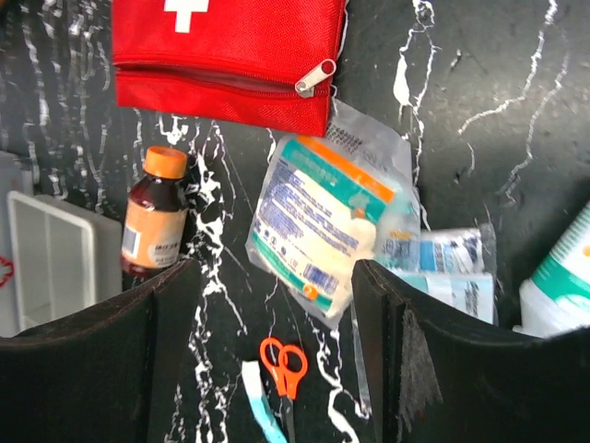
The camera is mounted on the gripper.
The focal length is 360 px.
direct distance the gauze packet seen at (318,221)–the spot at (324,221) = 0.4 cm
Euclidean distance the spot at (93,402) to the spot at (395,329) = 6.7 cm
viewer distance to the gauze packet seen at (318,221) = 21.6 cm
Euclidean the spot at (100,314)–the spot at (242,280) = 19.8 cm
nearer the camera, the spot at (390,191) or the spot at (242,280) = The spot at (390,191)
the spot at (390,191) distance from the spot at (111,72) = 27.1 cm
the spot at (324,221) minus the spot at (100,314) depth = 12.6 cm
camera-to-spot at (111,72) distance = 31.3 cm
